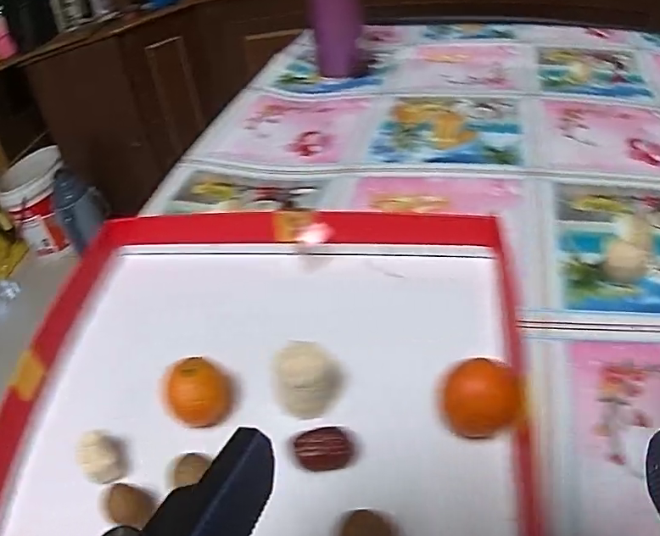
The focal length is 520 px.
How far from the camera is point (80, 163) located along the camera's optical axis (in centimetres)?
162.1

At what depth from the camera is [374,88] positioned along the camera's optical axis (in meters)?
0.521

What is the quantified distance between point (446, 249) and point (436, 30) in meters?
0.454

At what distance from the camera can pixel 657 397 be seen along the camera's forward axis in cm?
20.8

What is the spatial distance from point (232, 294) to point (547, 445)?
0.193 m

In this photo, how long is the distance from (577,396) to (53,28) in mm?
1809

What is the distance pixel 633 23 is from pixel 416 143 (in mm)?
1081

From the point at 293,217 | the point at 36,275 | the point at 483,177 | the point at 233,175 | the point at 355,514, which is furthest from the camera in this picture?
the point at 36,275

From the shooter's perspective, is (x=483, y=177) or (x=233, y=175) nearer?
(x=483, y=177)

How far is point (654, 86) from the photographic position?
458 millimetres

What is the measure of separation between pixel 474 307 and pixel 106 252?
0.242m

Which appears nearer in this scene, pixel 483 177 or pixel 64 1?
pixel 483 177

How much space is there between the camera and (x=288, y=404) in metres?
0.228

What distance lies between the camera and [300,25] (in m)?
1.317

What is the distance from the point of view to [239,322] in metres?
0.288

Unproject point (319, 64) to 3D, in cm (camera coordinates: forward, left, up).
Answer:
(56.7, 2.1, 23.2)

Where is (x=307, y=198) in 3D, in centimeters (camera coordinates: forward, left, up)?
(38.6, 1.8, 5.2)

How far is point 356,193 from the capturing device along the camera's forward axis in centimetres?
37.7

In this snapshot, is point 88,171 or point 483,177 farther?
point 88,171

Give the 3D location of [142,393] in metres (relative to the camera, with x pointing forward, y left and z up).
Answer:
(0.260, 0.102, -0.064)

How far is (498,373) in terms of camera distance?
20.2 cm

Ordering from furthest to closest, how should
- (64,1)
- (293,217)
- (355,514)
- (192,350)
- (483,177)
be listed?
(64,1), (483,177), (293,217), (192,350), (355,514)

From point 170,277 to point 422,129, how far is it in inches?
9.69
